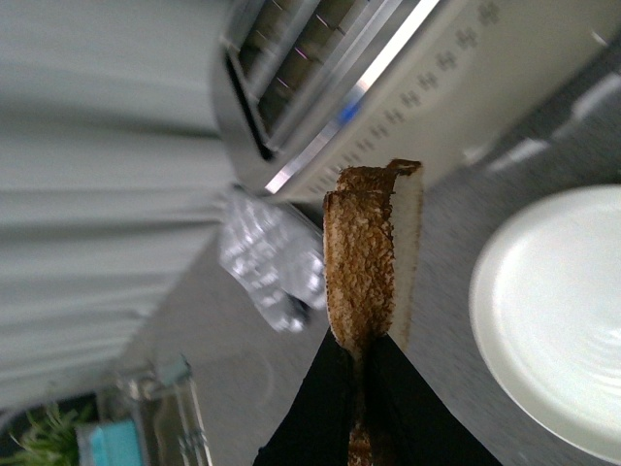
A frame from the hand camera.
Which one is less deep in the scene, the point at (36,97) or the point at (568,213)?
The point at (568,213).
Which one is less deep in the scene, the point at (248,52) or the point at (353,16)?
The point at (353,16).
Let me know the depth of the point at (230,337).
~28.0 inches.
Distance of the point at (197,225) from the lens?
~26.5 inches.
